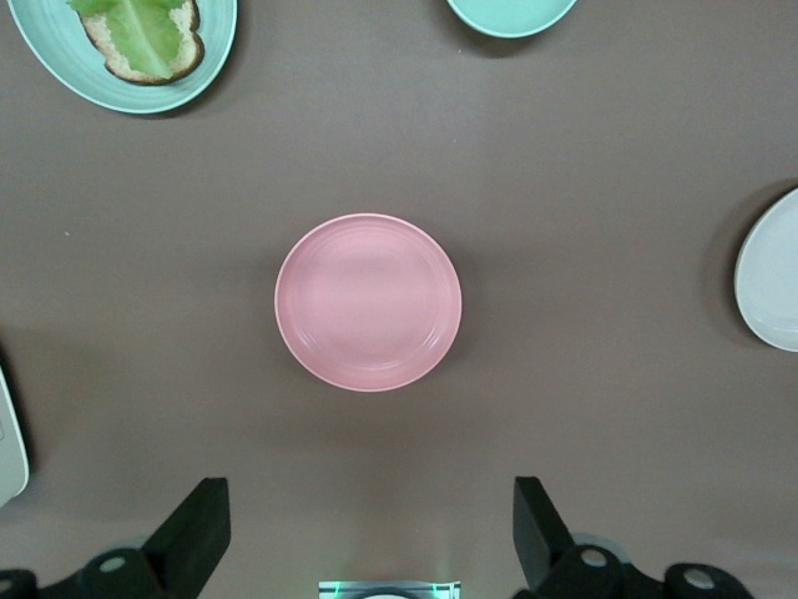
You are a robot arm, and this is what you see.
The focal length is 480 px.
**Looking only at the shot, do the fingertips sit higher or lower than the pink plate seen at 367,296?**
lower

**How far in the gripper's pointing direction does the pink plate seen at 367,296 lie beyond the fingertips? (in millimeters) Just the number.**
375

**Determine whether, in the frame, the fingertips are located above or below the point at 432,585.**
above

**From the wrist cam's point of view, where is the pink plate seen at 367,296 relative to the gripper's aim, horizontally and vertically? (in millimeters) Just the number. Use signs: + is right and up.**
[-30, 39]

